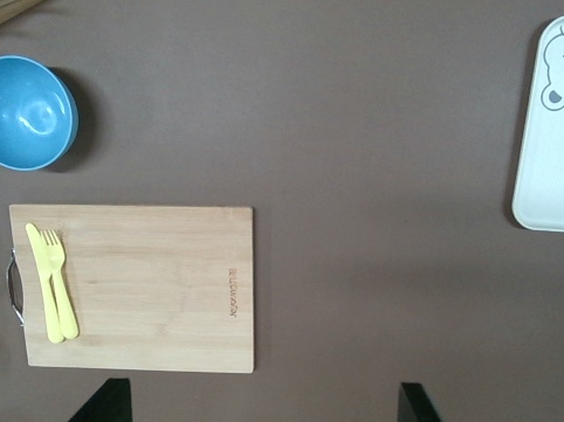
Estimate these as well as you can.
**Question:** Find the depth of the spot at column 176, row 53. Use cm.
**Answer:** approximately 58.9 centimetres

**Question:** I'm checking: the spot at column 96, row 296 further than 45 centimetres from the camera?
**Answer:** yes

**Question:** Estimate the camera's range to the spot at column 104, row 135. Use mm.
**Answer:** approximately 608 millimetres

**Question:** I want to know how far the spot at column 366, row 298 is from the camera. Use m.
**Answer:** approximately 0.622 metres

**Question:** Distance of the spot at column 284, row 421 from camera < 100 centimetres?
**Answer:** yes

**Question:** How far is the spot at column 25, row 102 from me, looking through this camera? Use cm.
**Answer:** approximately 58.7 centimetres

